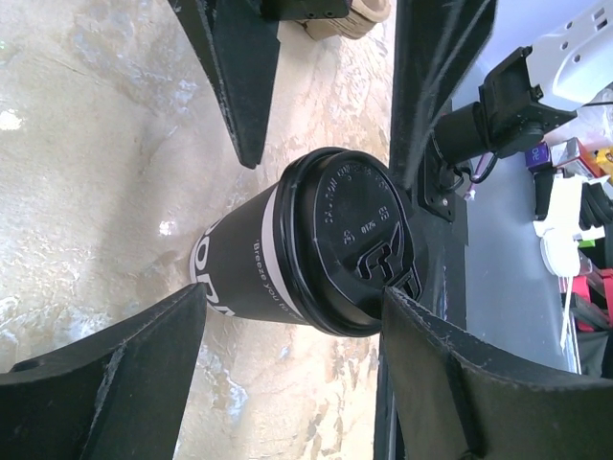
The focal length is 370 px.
Of the surface at <445, 120> and the surface at <415, 126>, the camera is closer to the surface at <415, 126>.
Comparing the surface at <432, 275> with the surface at <583, 188>, the nearer to the camera is the surface at <432, 275>.
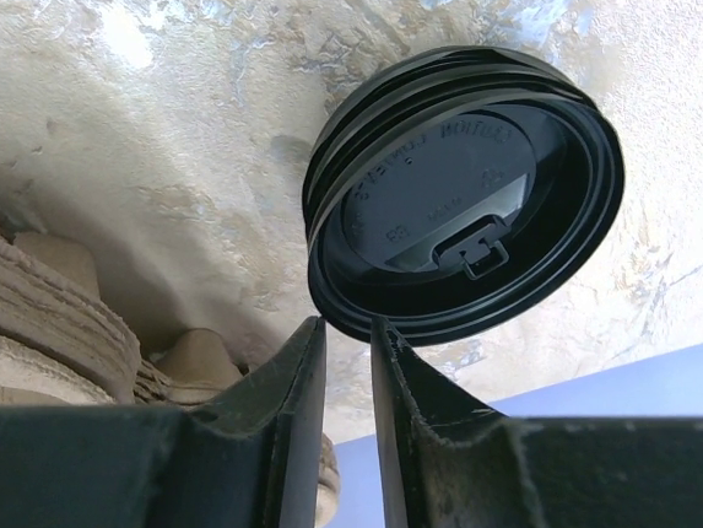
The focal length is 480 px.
Of the surface at <558, 109> and the surface at <28, 252>, the camera is closer to the surface at <558, 109>.
Comparing the surface at <637, 203> with the surface at <469, 44>, the nearer to the camera is the surface at <469, 44>.
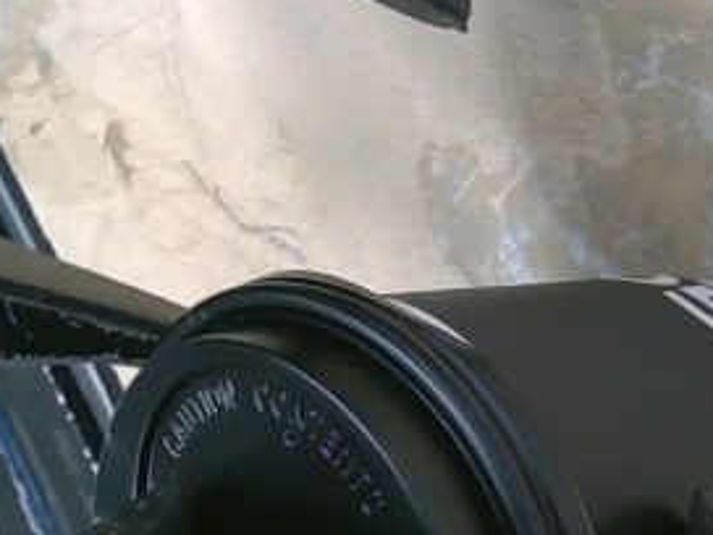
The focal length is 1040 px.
Of the surface at <473, 297> and the surface at <352, 119>, the camera is closer to the surface at <473, 297>.
Comparing the surface at <292, 496> with the surface at <404, 6>, the nearer to the camera is the surface at <292, 496>.
